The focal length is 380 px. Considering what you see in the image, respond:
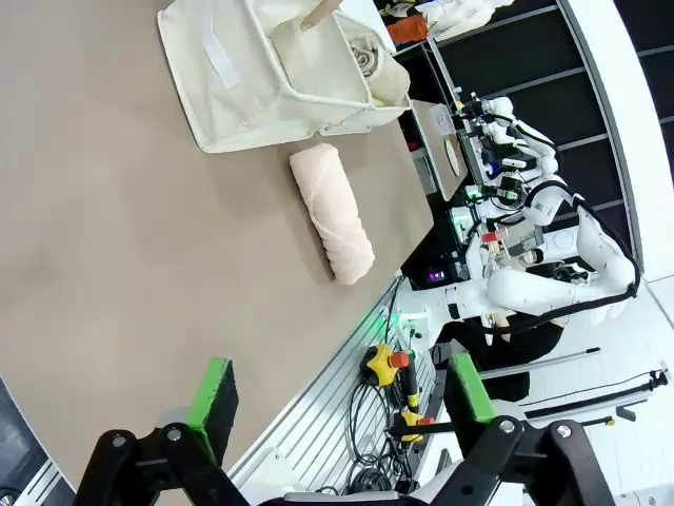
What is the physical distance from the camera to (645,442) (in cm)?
144.8

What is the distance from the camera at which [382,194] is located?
0.880m

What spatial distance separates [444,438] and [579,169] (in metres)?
3.543

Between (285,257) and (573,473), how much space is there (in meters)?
0.466

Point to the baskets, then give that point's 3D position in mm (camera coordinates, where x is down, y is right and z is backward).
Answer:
[243, 74], at (-196, -98, -367)

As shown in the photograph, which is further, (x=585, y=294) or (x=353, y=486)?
(x=585, y=294)

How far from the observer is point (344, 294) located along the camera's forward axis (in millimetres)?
626

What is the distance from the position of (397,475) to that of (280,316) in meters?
0.676

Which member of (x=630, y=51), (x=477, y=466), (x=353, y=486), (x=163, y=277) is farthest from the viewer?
(x=630, y=51)

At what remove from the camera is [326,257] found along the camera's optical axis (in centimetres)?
60.4

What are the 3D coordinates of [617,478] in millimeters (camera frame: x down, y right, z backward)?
(1135, 1461, -1357)

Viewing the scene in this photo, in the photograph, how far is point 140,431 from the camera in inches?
10.95

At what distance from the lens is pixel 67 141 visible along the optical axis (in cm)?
27.3

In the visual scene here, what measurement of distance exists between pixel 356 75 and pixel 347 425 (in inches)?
27.45

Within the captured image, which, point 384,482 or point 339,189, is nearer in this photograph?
point 339,189

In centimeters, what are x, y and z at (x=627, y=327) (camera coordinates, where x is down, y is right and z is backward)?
(58.6, 250.3, -258.8)

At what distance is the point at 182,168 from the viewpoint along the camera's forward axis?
39.2cm

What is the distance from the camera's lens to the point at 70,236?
265mm

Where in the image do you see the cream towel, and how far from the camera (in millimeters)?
(332, 214), 557 millimeters
